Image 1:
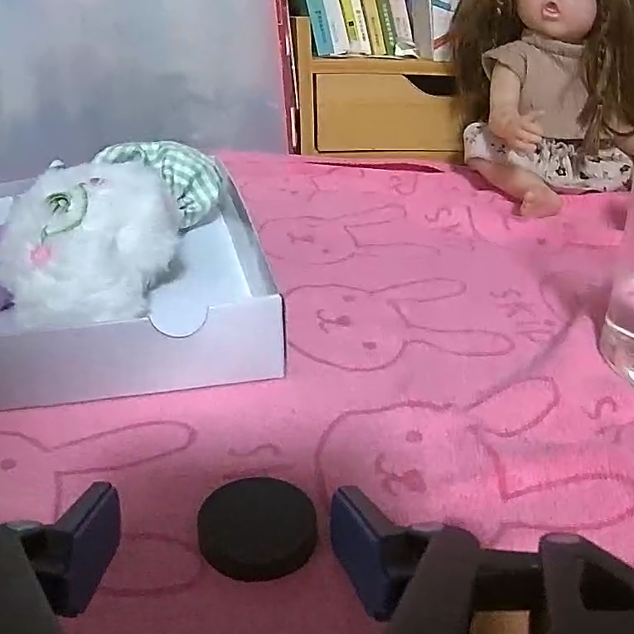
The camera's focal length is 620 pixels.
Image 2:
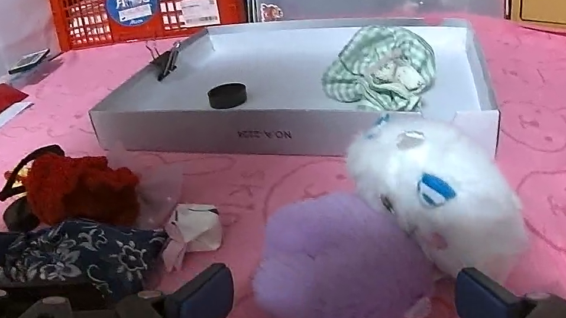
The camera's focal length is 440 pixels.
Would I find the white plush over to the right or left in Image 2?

right

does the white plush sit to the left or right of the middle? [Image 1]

left

